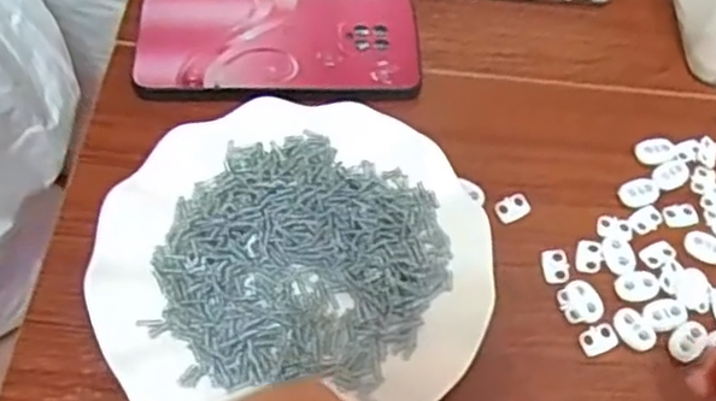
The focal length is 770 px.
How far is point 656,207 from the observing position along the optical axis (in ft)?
1.369

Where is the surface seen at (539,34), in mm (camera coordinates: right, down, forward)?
(116, -106, 491)

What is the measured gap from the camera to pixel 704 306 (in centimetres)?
38.5

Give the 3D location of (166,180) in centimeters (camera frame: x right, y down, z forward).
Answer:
(-9.7, -1.0, 39.5)

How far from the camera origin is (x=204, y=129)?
406mm

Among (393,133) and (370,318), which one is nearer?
(370,318)

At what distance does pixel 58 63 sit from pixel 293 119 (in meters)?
0.398

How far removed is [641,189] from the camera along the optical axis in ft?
1.380

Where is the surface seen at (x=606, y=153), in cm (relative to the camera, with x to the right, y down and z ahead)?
(14.2, -2.7, 43.7)

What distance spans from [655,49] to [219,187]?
28.3cm

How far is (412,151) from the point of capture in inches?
16.11

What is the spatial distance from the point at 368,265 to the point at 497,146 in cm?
11.5

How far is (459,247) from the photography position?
0.379 m

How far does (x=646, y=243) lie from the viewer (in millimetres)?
405

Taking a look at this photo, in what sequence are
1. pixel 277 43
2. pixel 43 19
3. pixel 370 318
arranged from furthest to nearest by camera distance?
pixel 43 19, pixel 277 43, pixel 370 318

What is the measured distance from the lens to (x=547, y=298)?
387 millimetres

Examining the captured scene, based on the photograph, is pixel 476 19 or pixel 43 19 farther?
pixel 43 19

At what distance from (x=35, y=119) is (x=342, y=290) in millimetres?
447

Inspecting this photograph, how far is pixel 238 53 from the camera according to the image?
45.2 centimetres

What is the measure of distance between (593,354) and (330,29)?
23.9 centimetres

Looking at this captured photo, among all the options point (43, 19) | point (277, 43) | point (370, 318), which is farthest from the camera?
point (43, 19)

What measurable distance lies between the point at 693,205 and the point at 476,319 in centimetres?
15.5

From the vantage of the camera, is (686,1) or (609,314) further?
(686,1)
